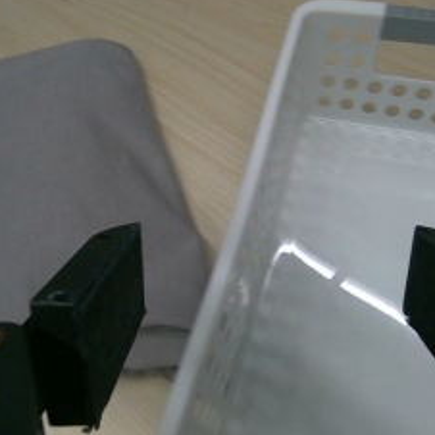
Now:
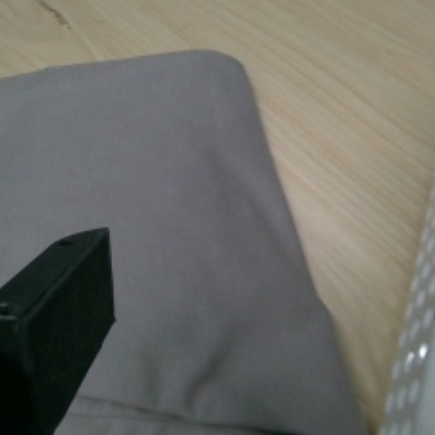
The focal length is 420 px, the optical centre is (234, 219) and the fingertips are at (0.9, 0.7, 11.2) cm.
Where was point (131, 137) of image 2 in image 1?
[22, 115]
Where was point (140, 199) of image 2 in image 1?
[30, 163]
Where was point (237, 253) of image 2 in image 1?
[114, 195]
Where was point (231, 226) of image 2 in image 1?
[110, 175]
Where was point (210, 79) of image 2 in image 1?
[95, 61]
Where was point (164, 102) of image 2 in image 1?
[52, 84]
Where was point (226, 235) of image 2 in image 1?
[104, 182]
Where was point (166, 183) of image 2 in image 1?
[52, 148]
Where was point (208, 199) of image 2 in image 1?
[89, 155]
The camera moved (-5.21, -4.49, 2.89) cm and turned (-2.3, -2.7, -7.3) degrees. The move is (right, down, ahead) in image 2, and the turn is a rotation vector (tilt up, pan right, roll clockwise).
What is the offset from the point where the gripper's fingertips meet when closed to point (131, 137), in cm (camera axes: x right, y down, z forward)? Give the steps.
In image 1: (22, 115)
Lens distortion: small
Corrected for the turn = (22, 115) rotated by (2.3, 2.7, 7.3) degrees = (60, 75)
Disparity in x = 60 - 131 = -71 px
Pixels from centre = 60 - 234 = -174 px
Depth = (focal length · move right - pixels from centre · move ahead) / disparity = (420 · (-5.21) - (-174) · 2.89) / (-71) = (-2188.2 - (-502.86)) / (-71) = -1685.34 / (-71) = 23.7 cm
Right of the camera = (x - centre x) · depth / focal length = (131 - 234) · 23.7 / 420 = -5.8 cm
Down from the camera = (y - centre y) · depth / focal length = (137 - 219) · 23.7 / 420 = -4.6 cm
Offset = (right, down, depth) - fingertips = (-5.8, -4.6, 23.7) - (0.9, 0.7, 11.2) = (-6.7, -5.3, 12.5) cm
Would the fingertips close on that exact spot? no
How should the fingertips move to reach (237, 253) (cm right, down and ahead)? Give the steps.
In image 1: (114, 195)
Lens distortion: small
Corrected for the turn = (114, 195) rotated by (2.3, 2.7, 7.3) degrees = (140, 165)
Disparity in x = 140 - 237 = -97 px
Pixels from centre = 140 - 234 = -94 px
Depth = (focal length · move right - pixels from centre · move ahead) / disparity = (420 · (-5.21) - (-94) · 2.89) / (-97) = (-2188.2 - (-271.66)) / (-97) = -1916.54 / (-97) = 19.8 cm
Right of the camera = (x - centre x) · depth / focal length = (237 - 234) · 19.8 / 420 = 0.1 cm
Down from the camera = (y - centre y) · depth / focal length = (253 - 219) · 19.8 / 420 = 1.6 cm
Offset = (right, down, depth) - fingertips = (0.1, 1.6, 19.8) - (0.9, 0.7, 11.2) = (-0.8, 0.9, 8.6) cm
Would the fingertips close on that exact spot? no
